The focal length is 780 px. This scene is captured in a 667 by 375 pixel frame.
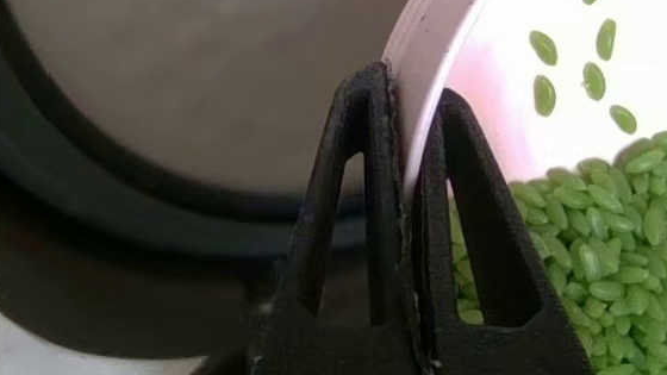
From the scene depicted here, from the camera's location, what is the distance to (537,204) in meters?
0.18

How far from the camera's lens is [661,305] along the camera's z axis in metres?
0.18

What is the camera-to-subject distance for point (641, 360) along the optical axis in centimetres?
17.8

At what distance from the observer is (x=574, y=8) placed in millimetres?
176

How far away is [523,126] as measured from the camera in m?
0.19

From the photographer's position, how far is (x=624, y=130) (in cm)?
19.2

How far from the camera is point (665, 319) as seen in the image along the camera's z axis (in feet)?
0.58

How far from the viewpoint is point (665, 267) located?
17.9 cm
